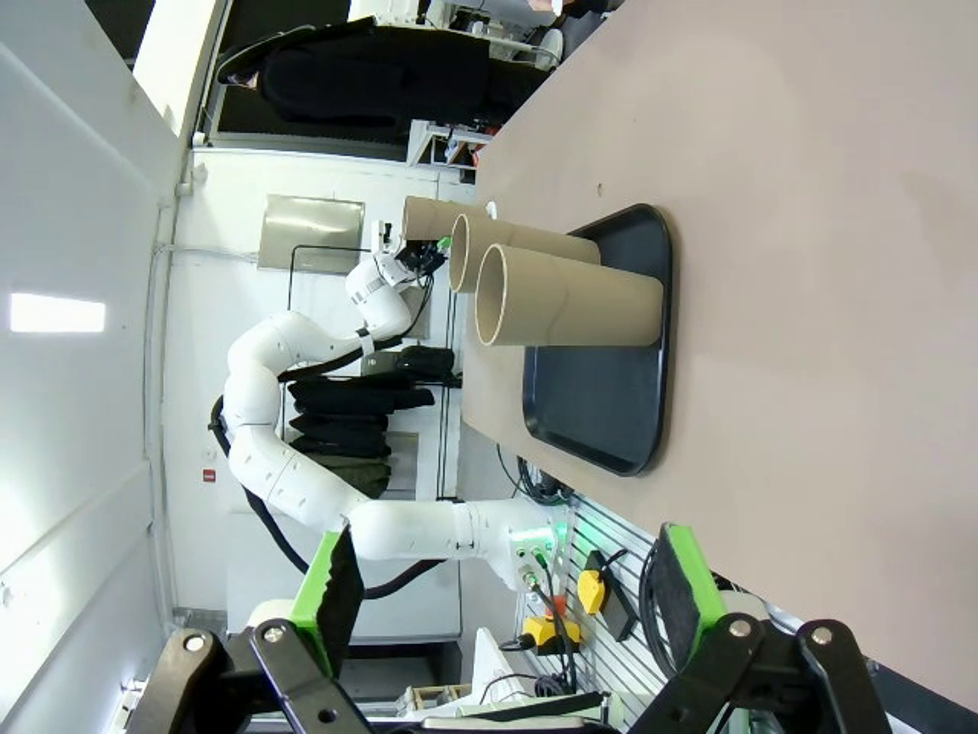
What is the true length of the cup at (x=538, y=298), not its size in pixels (inches)?

6.7 inches

What's the grasp width for the cup at (x=538, y=298) (inches)?

2.8 inches

i need the depth for the black tray at (x=592, y=398)
Use inches.

24.3 inches

Give me the depth of the cup at (x=538, y=298). Use inches.

17.0 inches

